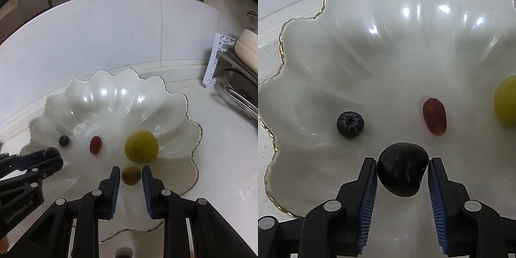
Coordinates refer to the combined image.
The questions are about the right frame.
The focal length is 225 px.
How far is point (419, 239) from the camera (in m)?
0.133
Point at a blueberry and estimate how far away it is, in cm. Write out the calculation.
Position in the image: (350, 124)
Endpoints: (343, 112), (357, 136)
Span in the image = sqrt((357 - 343)**2 + (136 - 112)**2) = 28 px
Physical span ~ 2.2 cm
Distance = focal length * physical span / span in the image = 225 * 2.2 / 28 = 17.7 cm
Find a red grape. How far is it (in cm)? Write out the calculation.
Position in the image: (435, 120)
Endpoints: (432, 98), (436, 135)
Span in the image = sqrt((436 - 432)**2 + (135 - 98)**2) = 37 px
Physical span ~ 3.2 cm
Distance = focal length * physical span / span in the image = 225 * 3.2 / 37 = 19.5 cm
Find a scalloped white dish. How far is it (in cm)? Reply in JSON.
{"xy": [405, 35], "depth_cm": 22.6}
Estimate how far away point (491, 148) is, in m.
0.190
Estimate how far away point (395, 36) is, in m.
0.223
